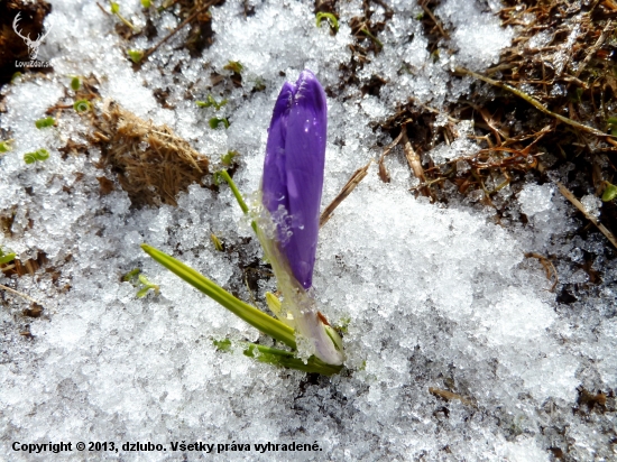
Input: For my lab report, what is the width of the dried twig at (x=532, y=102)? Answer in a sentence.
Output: I'd put it at 0.2 centimeters.
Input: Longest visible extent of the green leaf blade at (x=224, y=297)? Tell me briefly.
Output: Around 4.4 centimeters long.
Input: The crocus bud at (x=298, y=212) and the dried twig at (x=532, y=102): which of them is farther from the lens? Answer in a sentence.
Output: I think the dried twig.
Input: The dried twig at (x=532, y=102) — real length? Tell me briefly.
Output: 4.7 centimeters or so.
